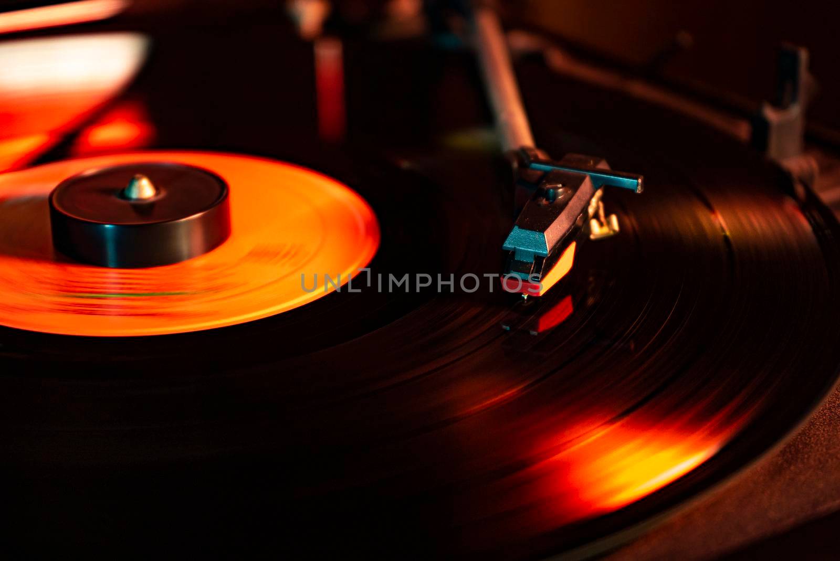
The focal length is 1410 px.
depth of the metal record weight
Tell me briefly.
Approximately 30.2 centimetres.
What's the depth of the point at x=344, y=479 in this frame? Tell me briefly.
The depth is 23.6 centimetres.
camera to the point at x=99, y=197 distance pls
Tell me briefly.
It's about 30.6 centimetres away.
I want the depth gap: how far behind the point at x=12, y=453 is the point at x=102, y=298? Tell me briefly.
4.8 centimetres.
